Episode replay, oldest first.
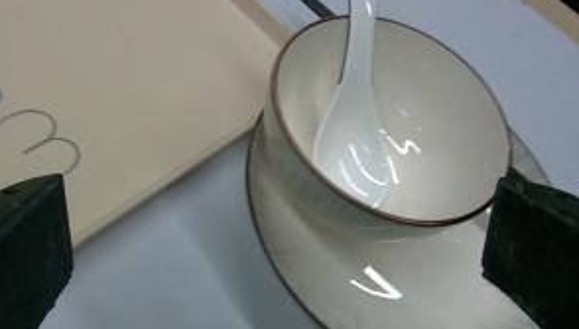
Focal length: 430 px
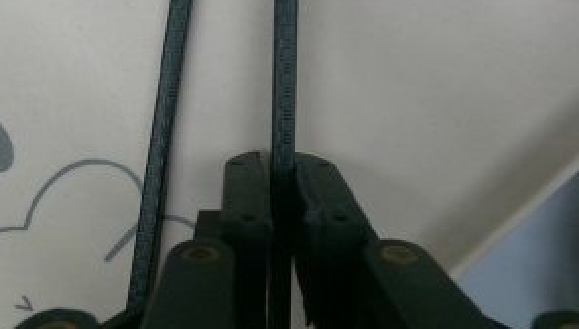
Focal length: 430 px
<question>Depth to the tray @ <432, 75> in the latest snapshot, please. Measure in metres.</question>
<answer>The tray @ <432, 75> in the latest snapshot sits about 0.11m away.</answer>
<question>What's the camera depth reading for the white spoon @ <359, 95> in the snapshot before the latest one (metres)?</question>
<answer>It's about 0.23m away.</answer>
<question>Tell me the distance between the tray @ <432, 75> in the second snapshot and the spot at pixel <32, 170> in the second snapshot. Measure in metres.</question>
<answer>approx 0.10m</answer>
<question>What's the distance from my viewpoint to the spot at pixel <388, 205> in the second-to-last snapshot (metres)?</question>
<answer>Somewhere near 0.24m.</answer>
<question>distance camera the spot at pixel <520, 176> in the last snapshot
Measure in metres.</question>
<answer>Looks like 0.11m.</answer>
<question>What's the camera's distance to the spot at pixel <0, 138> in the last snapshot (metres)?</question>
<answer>0.10m from the camera.</answer>
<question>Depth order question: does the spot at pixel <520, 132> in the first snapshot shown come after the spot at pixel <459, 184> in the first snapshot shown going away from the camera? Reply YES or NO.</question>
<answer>YES.</answer>
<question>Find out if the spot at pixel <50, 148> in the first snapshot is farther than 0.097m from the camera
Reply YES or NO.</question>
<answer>YES.</answer>
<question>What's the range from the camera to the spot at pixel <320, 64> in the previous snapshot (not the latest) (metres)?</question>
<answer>Around 0.22m.</answer>
